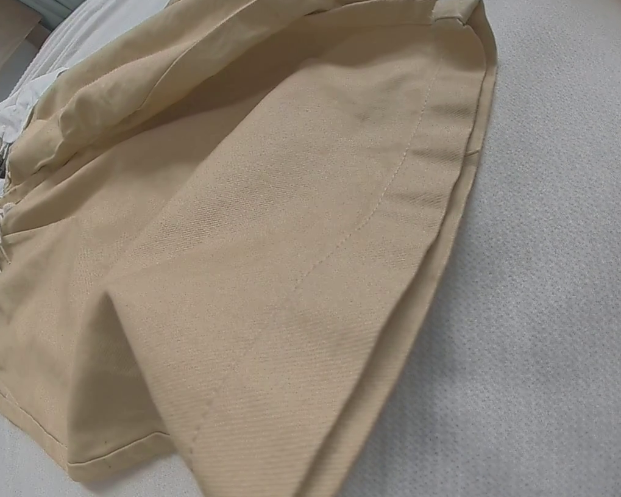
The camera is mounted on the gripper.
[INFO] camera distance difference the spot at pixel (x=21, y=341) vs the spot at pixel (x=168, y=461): 0.065 meters
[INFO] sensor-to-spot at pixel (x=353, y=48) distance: 0.136 meters
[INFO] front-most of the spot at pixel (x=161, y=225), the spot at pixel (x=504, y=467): The spot at pixel (x=504, y=467)
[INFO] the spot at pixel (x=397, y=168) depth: 0.102 meters
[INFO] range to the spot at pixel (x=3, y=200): 0.243 meters
